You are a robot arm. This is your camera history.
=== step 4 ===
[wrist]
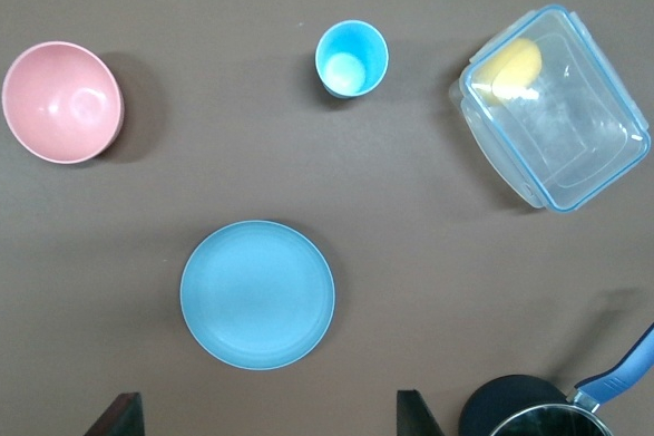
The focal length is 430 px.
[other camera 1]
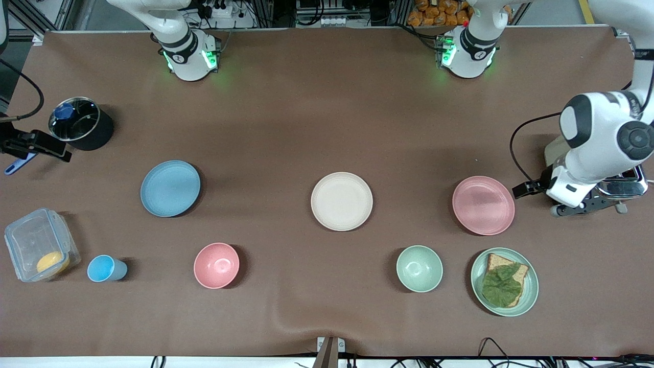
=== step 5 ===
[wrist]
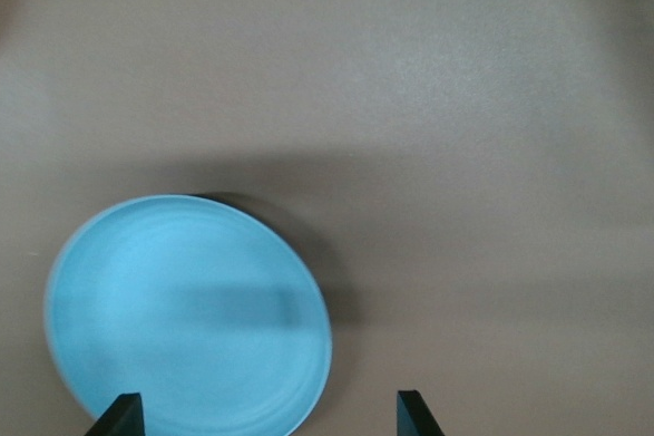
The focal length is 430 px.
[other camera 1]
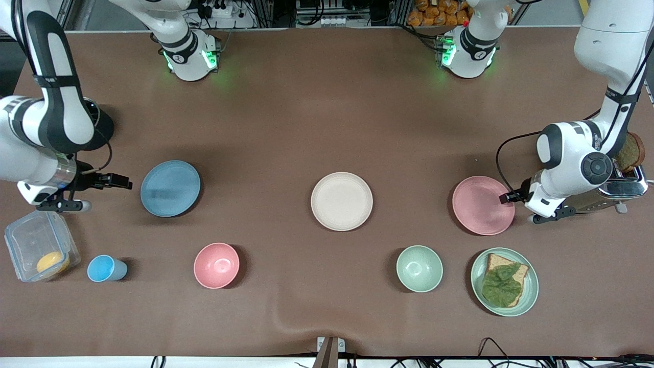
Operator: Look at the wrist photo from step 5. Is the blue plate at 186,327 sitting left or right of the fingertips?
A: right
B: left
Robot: B
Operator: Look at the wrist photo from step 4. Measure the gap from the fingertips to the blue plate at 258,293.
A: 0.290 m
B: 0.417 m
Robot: B
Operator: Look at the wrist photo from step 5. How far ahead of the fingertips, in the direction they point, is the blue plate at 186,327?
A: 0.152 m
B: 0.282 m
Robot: A
